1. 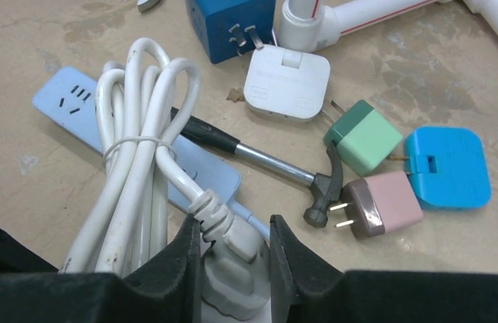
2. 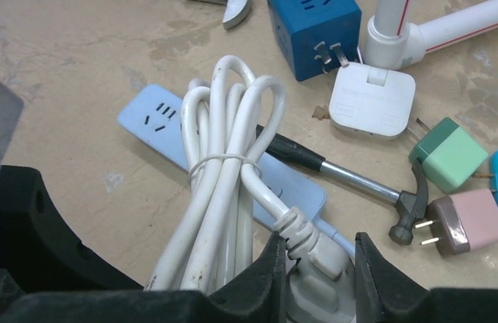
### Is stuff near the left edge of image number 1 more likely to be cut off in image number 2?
no

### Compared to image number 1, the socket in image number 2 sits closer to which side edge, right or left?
right

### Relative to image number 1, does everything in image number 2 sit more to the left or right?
right

